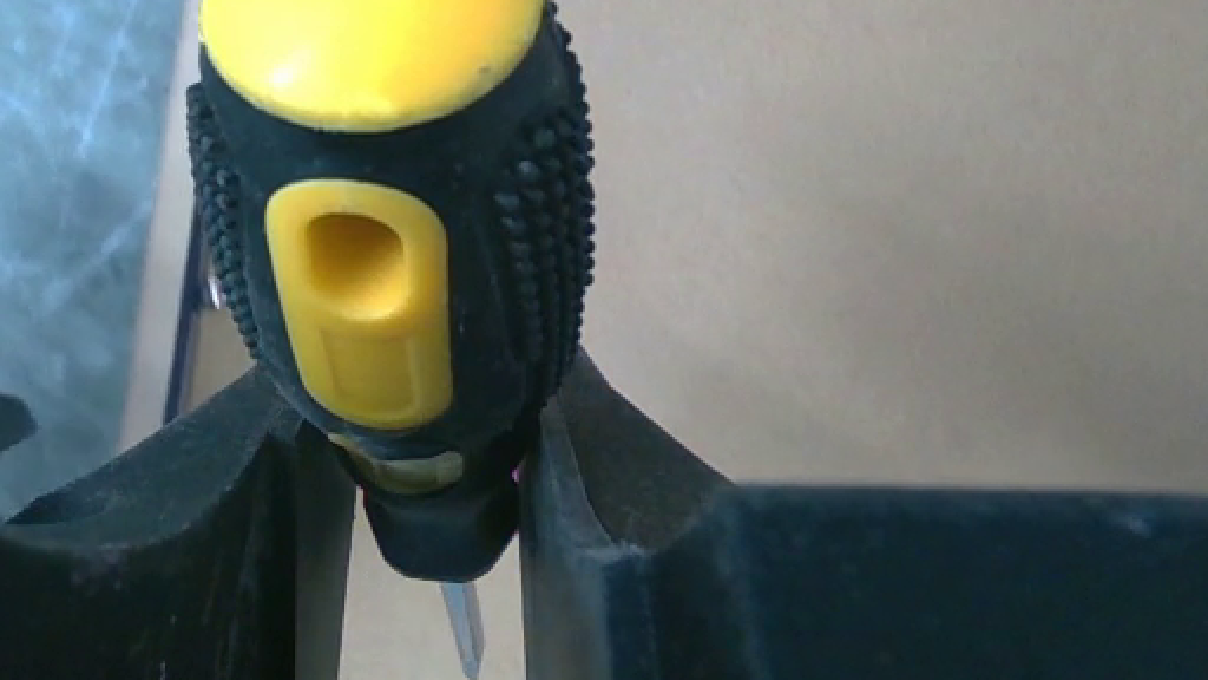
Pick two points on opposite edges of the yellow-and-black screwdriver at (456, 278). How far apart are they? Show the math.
Physical size ≈ 2.9 cm
Endpoints: (221, 287), (591, 274)
Size in the image = √((591 − 221)² + (287 − 274)²) = 370 px
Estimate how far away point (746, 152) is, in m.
0.252
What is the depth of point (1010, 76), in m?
0.231
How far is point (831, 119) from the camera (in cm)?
24.5
